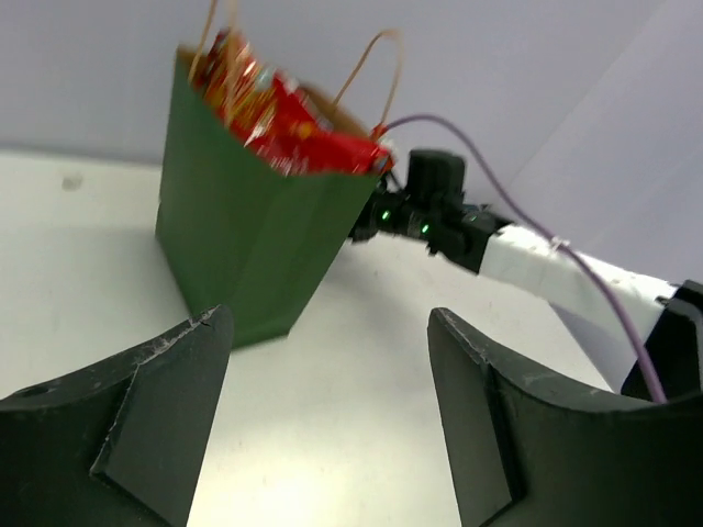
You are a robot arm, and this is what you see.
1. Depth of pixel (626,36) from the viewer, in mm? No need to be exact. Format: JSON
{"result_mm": 778}
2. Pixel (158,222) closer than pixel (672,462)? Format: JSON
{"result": false}
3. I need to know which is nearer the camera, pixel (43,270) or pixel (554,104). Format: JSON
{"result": "pixel (43,270)"}
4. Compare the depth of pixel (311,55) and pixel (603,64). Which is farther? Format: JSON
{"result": "pixel (603,64)"}
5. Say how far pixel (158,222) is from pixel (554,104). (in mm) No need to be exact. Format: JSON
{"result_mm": 778}
